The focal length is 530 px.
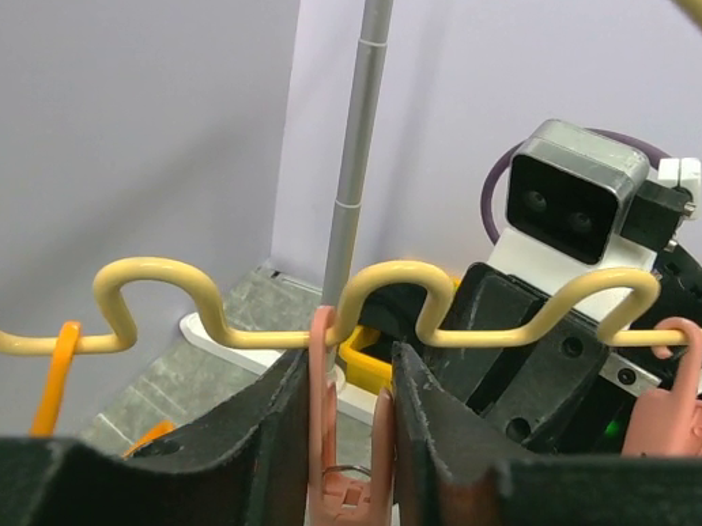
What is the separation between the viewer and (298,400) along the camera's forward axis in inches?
4.26

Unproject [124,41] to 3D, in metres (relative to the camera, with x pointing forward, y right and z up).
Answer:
(0.449, -0.184, 0.180)

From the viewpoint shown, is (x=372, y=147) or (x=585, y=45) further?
(x=372, y=147)

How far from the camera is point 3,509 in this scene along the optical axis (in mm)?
32

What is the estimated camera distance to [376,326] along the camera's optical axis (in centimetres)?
64.4

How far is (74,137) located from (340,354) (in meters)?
0.338

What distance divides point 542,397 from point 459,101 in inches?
22.49

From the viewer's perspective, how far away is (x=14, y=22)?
0.358m

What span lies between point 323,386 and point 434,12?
620mm

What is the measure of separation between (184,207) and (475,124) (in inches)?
14.64

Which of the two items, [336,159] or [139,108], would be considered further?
[336,159]

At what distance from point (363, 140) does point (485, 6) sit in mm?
305

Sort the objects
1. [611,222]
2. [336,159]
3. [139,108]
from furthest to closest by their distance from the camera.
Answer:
1. [336,159]
2. [139,108]
3. [611,222]

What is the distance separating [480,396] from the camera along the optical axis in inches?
7.07

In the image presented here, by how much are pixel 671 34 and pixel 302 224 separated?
1.753 ft

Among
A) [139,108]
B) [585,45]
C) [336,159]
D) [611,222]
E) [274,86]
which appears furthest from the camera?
[336,159]

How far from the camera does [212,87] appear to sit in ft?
1.927

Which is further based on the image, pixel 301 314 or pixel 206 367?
pixel 301 314

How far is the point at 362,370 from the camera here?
603mm

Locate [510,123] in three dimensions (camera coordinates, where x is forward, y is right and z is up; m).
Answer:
(0.669, 0.201, 0.176)

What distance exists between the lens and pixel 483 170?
0.706 meters

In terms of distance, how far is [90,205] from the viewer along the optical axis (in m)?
0.466

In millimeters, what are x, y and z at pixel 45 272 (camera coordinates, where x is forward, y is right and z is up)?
(438, -246, -8)
